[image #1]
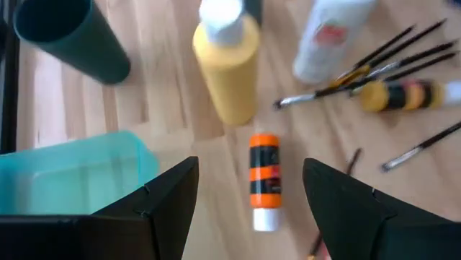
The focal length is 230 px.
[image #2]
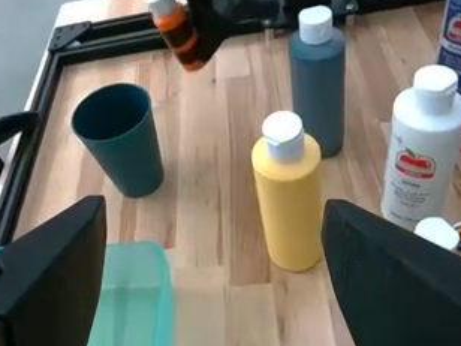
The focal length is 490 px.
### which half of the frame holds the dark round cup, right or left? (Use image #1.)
Left.

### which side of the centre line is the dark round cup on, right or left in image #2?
Left.

